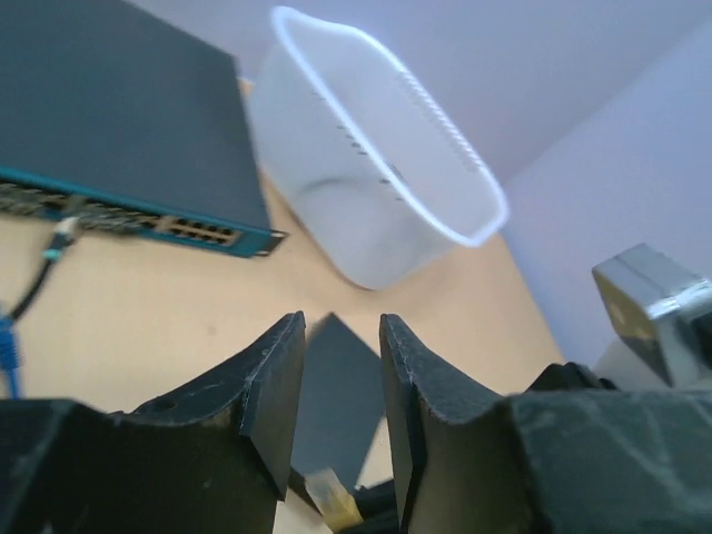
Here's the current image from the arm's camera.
> Report the distance the black lead at 39,278 lies ahead of the fingertips along the gripper's heading. In cm, please. No need to be exact.
About 10 cm.
> Which way should the end effector shift to line up with the black lead at 39,278, left or right?
Left.
> Would the hand remain short of the small black box at 339,389 following a 18 cm forward move along its axis?
No.
